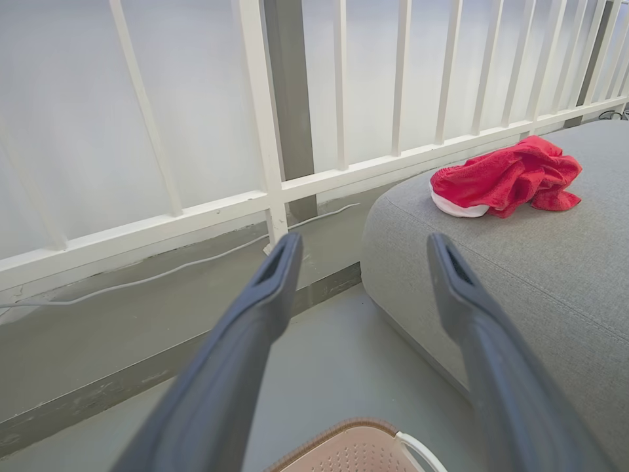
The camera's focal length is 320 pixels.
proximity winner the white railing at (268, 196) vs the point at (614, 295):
point at (614, 295)
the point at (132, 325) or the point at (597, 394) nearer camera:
point at (597, 394)
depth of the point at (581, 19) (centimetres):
105.5
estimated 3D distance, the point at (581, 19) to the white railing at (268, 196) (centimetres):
139.2
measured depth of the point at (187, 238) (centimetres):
92.6
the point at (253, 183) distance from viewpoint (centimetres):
100.4
